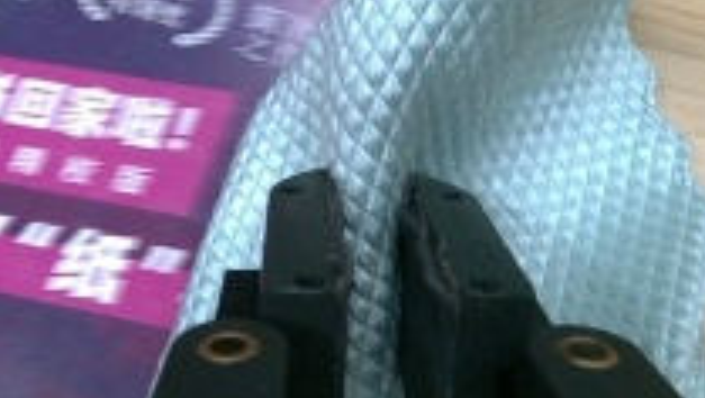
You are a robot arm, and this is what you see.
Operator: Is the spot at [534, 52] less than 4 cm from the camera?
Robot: no
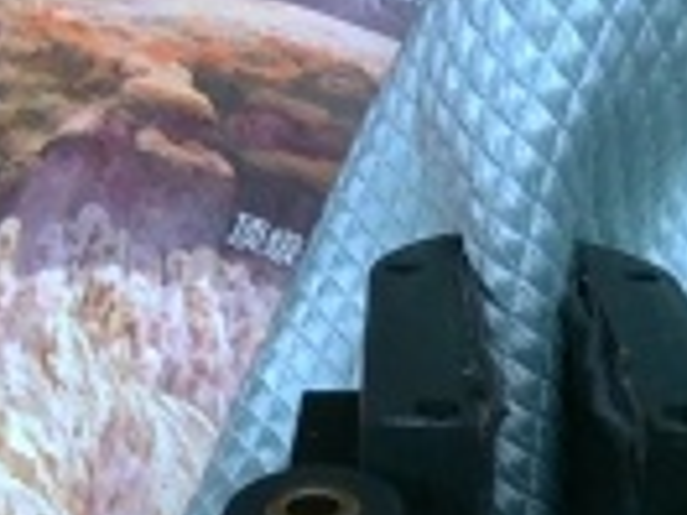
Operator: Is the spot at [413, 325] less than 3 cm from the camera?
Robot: no
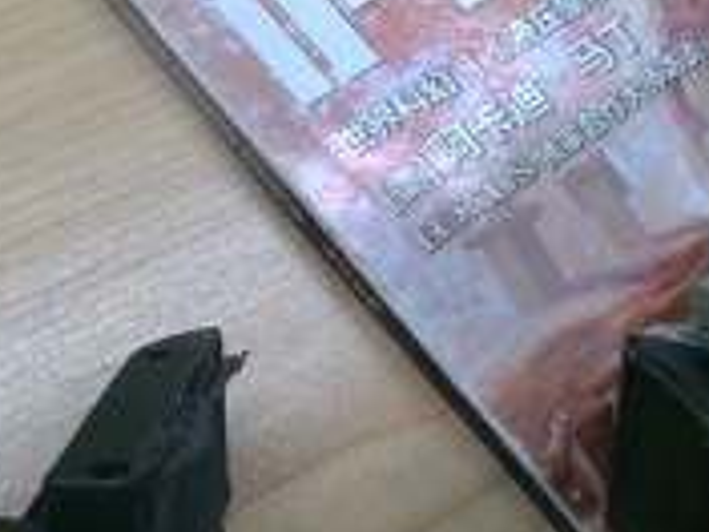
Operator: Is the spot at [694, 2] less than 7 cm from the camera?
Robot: no
